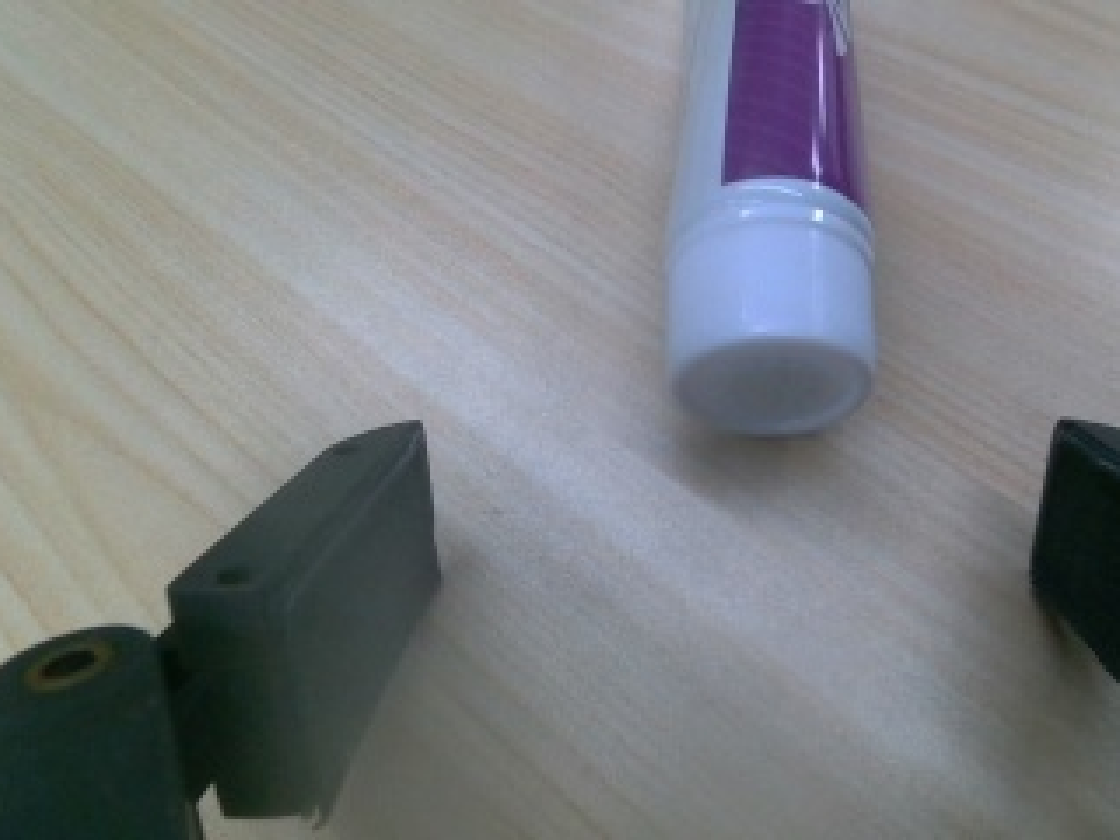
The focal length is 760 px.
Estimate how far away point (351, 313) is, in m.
0.13
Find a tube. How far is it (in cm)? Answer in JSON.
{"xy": [768, 222], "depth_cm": 9.4}
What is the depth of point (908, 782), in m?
0.10
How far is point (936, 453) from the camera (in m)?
0.12
